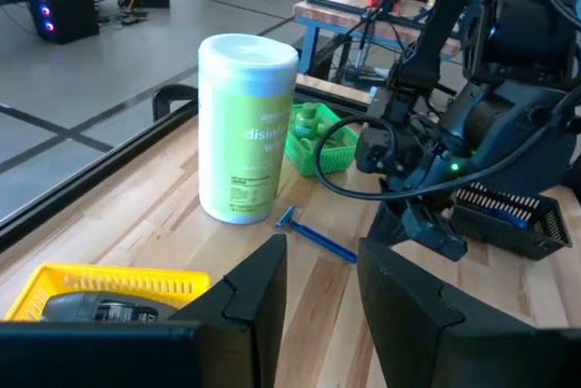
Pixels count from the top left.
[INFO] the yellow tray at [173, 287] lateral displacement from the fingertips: 12.3 cm left.
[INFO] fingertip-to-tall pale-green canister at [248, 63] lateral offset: 5.3 cm left.
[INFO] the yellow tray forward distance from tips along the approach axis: 18.5 cm.
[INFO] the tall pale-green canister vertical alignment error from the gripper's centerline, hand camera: 6.2 cm up.
